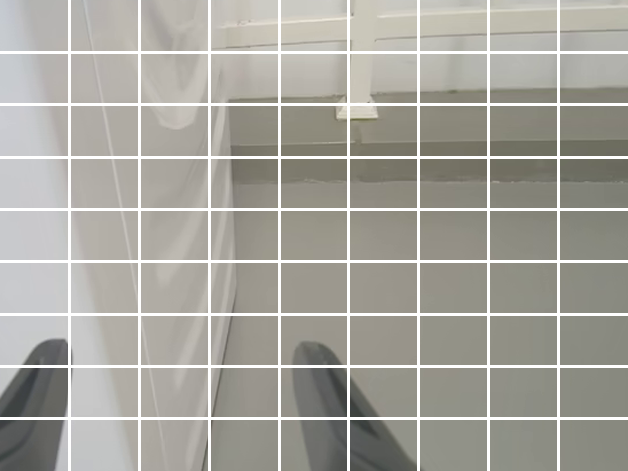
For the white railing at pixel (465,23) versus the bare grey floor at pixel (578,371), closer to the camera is the bare grey floor.
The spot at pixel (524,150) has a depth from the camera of 101.3 centimeters.
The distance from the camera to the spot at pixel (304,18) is 104.4 centimeters.
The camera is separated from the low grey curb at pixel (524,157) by 101.5 centimeters.
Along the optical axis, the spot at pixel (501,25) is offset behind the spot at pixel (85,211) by 84.3 centimeters.
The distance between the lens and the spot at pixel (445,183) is 102.3 centimeters.
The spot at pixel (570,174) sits 102.3 centimeters from the camera.
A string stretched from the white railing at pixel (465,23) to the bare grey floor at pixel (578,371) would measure 63.1 centimeters.
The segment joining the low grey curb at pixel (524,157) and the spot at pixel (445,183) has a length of 11.8 centimeters.
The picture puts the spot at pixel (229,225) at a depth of 69.3 centimeters.
